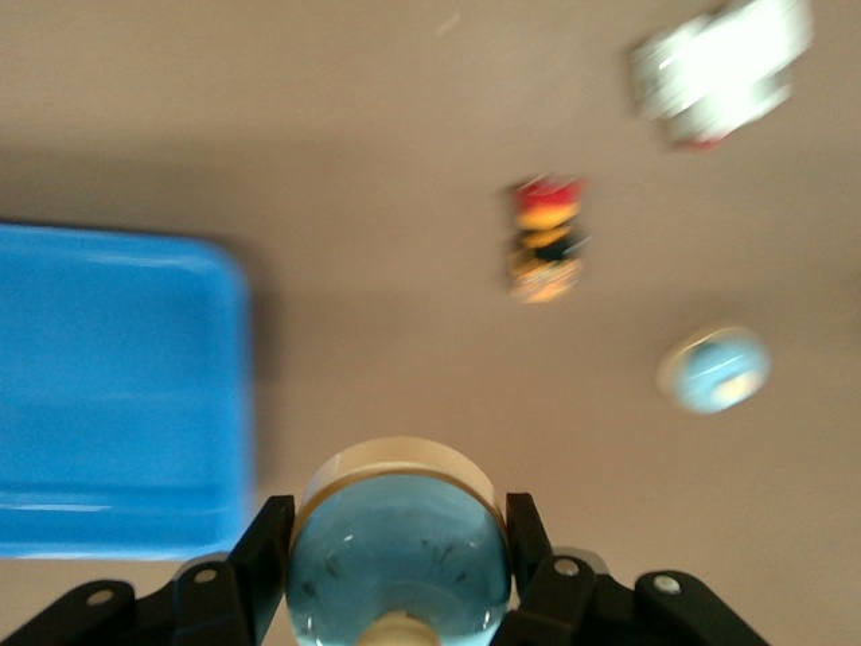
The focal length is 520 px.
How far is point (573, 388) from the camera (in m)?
0.424
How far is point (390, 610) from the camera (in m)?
0.118
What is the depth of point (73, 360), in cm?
37.8
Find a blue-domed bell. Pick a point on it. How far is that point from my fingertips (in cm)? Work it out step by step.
Where the fingertips would meet: pixel (399, 514), depth: about 16.4 cm
Blue-domed bell: pixel (400, 565), depth: about 11.9 cm
Ahead = object depth - fingertip depth = 11.9 - 16.4 = -4.5 cm
Right of the fingertips: about 0.3 cm
Down from the fingertips: about -0.4 cm
Straight-line distance = sqrt(ahead^2 + right^2 + down^2) = sqrt((-4.5)^2 + 0.3^2 + (-0.4)^2) = 4.5 cm
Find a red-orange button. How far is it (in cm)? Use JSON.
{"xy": [545, 241], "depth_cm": 34.8}
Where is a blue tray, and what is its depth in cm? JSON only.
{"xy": [108, 404], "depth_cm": 39.3}
